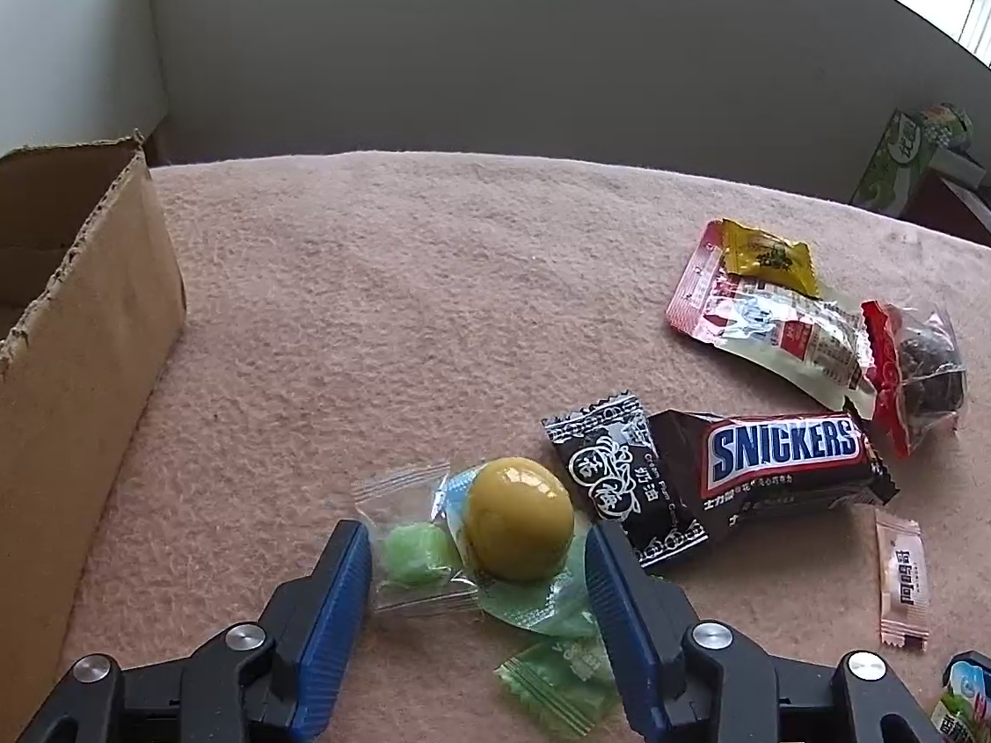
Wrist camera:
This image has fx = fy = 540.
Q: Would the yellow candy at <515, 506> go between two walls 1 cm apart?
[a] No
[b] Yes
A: a
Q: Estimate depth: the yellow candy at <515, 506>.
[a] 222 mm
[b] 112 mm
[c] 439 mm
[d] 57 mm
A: b
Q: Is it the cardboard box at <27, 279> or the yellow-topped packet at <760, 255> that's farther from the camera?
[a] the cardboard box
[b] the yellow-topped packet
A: b
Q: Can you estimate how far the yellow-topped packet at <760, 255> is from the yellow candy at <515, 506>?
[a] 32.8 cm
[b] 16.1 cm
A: b
